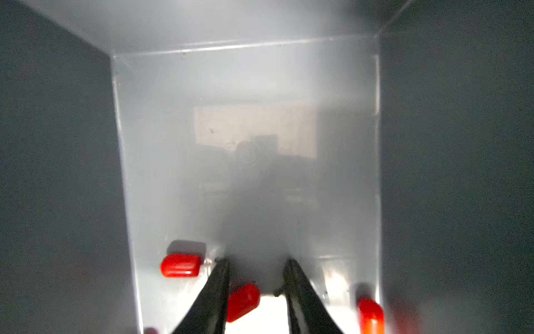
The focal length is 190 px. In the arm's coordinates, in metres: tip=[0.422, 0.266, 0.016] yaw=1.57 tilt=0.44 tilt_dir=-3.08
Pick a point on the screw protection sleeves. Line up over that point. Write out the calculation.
Screw protection sleeves: pixel (242, 300)
Going straight down, the gripper lands at: (260, 270)
Gap right in the picture ≈ -0.008 m
Gap up in the picture ≈ -0.011 m
Picture right, in the arm's axes = (cos(yaw), sin(yaw)) = (cos(1.57), sin(1.57)) = (0.001, 1.000)
Picture up, in the arm's axes = (-sin(yaw), cos(yaw)) = (-1.000, 0.001)
Move = gap right * picture right + gap up * picture up = -0.008 * (0.001, 1.000) + (-0.011) * (-1.000, 0.001) = (0.011, -0.008) m
Goal = tip + move = (0.422, 0.266) + (0.011, -0.008) = (0.433, 0.258) m
Distance to move = sqrt(0.011^2 + (-0.008)^2) = 0.014 m
Already lined up (within 0.02 m)? 0.014 < 0.02, so yes
